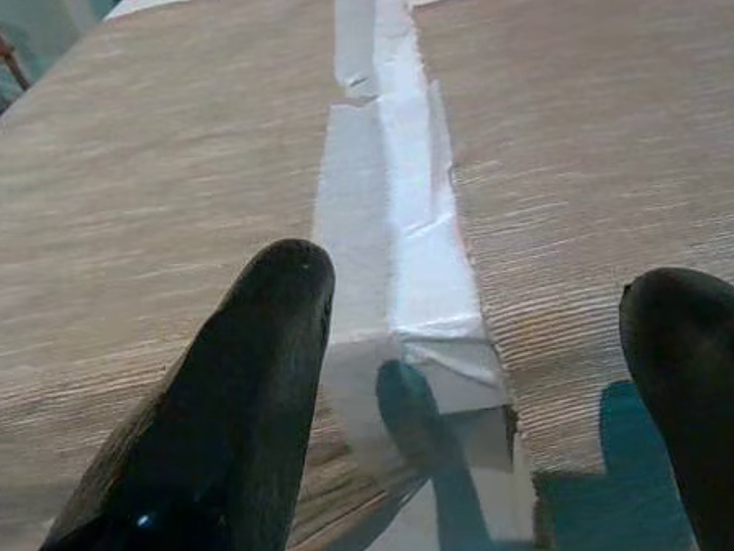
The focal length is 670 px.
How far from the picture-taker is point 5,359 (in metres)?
0.186

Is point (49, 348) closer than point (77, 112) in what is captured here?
Yes

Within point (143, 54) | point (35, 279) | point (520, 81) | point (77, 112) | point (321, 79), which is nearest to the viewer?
point (35, 279)

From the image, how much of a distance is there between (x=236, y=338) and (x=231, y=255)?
12.0cm

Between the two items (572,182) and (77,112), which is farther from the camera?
(77,112)

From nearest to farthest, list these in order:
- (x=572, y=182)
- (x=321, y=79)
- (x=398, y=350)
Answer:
(x=398, y=350), (x=572, y=182), (x=321, y=79)

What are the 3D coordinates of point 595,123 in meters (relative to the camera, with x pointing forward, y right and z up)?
(0.204, 0.074, 0.049)

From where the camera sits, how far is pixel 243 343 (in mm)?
78

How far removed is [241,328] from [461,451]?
116 millimetres

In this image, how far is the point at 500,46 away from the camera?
0.266 metres

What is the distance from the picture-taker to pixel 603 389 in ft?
0.530

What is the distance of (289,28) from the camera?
0.342 metres

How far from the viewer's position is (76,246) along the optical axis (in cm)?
22.1

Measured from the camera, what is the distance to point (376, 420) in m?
0.172

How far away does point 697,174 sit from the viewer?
6.81 inches

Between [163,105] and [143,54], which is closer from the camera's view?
[163,105]

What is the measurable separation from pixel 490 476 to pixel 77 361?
0.426ft

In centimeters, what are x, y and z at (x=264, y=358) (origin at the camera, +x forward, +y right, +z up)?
(7.6, -1.1, -0.9)

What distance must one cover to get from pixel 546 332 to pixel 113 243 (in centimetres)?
14.0

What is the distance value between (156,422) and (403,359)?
0.096 m

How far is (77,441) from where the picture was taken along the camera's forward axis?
0.181 m

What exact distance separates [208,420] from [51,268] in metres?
0.169

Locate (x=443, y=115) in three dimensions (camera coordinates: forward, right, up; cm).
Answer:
(23.1, 2.7, 5.7)
